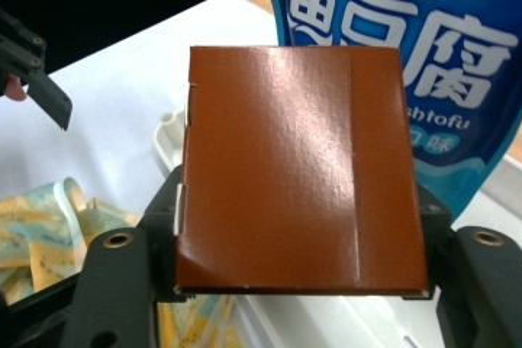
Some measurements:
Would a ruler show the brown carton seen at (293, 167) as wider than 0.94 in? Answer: Yes.
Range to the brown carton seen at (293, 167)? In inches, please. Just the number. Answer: 3.1
